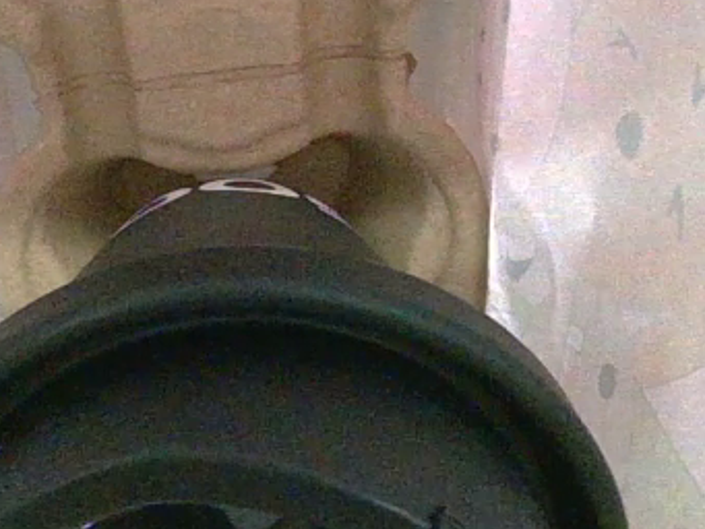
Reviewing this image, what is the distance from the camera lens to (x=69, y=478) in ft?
0.20

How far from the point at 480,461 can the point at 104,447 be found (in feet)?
0.12

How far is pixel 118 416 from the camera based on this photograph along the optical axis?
0.223 ft

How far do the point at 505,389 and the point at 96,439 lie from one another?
40mm

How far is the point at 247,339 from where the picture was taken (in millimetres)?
78

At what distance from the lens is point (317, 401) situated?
0.235ft

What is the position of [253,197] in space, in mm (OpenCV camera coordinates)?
(-17, -12, 142)

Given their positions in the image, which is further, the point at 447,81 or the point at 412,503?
the point at 447,81

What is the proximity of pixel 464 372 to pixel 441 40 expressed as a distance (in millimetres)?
103

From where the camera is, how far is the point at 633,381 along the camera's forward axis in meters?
0.14

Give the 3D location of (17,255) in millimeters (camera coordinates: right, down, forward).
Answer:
(-71, -2, 166)

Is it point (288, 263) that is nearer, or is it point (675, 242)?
point (288, 263)

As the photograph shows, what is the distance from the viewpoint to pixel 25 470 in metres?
0.07

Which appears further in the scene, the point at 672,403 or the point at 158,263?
the point at 672,403

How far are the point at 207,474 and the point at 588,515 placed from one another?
0.05 metres

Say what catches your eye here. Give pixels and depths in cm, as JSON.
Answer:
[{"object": "coffee", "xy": [244, 455], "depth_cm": 6.3}, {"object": "pulp tray", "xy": [213, 42], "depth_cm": 15.3}]

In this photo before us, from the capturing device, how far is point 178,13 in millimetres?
152

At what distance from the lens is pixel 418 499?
66 mm
